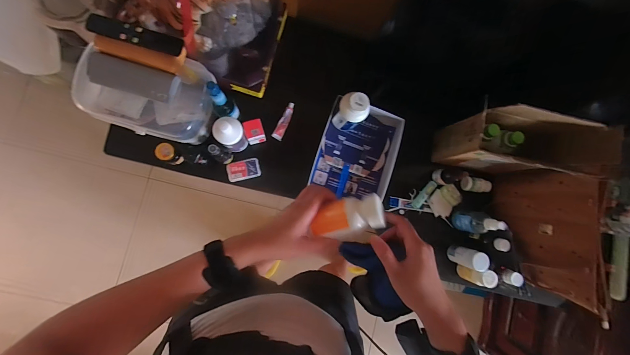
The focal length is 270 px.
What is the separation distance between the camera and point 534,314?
111.7 cm

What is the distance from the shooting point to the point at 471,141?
0.623 metres

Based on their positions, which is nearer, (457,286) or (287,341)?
(287,341)

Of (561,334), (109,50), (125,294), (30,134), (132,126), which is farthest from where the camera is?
(30,134)

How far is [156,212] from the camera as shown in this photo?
121.4 cm

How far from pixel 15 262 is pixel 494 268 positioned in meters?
1.887

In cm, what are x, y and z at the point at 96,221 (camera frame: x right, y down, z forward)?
(-105.6, 21.1, 132.0)

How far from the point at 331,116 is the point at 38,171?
4.560 ft

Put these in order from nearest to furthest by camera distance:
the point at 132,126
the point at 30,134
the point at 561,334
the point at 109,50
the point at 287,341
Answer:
1. the point at 287,341
2. the point at 109,50
3. the point at 132,126
4. the point at 561,334
5. the point at 30,134

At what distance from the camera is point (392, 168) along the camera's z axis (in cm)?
73.3

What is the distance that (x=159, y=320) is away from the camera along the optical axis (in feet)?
1.022

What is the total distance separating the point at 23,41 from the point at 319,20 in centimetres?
70.5

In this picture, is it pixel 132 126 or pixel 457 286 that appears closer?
pixel 132 126

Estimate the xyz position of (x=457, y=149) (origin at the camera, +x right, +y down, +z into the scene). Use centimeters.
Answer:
(34.2, -6.8, 65.5)

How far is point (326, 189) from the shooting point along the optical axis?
39.8 cm

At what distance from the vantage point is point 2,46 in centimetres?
60.1

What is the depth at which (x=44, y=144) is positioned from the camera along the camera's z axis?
1.218 m

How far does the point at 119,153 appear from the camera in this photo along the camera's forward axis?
2.277 feet

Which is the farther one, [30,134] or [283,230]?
[30,134]

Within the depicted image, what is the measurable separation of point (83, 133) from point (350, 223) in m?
1.449

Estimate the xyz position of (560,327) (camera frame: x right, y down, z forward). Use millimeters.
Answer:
(914, 558, 1017)

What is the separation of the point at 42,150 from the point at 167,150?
106.2 centimetres

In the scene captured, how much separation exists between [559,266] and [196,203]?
132.6 cm
